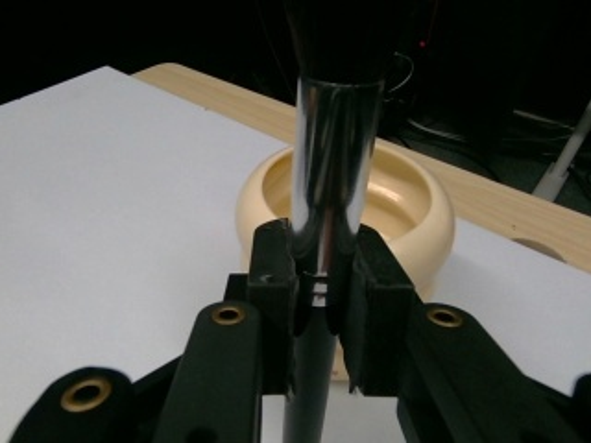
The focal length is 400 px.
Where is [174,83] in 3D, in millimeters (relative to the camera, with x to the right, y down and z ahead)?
(-167, -190, 543)

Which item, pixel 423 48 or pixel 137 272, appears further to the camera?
pixel 423 48

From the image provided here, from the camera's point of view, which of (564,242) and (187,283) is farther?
(564,242)

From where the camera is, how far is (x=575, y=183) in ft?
4.835

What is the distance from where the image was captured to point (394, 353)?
72 mm

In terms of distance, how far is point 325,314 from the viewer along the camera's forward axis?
0.082m

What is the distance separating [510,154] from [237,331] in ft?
5.991

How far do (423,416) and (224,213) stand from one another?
27.0 centimetres

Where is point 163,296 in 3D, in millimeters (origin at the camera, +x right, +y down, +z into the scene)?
(-87, 49, 260)

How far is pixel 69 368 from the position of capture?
0.223 meters

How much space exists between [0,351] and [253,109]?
0.362m

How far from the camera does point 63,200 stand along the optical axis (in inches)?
13.00

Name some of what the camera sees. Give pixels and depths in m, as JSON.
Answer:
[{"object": "shiny metal-sleeved black brush", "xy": [333, 157], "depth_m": 0.065}, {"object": "cream ringed holder", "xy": [416, 198], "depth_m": 0.208}]

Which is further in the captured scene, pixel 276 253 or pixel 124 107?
pixel 124 107

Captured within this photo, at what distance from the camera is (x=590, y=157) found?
1.584m

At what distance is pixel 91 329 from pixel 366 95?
243 mm

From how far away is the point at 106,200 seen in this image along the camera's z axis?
0.331 meters

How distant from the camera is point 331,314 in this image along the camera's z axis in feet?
0.270
